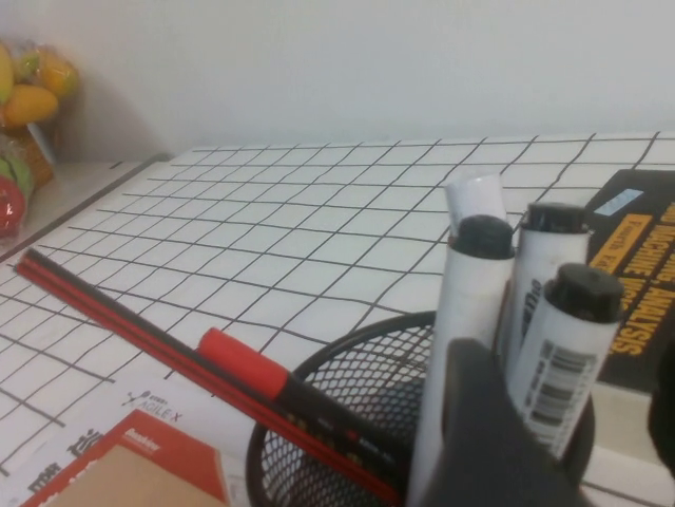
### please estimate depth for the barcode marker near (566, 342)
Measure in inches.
4.9

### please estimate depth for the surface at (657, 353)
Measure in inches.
10.0

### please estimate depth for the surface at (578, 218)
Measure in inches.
5.8

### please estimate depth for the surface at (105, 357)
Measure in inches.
17.9

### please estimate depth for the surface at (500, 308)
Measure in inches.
6.0

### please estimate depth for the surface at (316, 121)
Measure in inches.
29.2

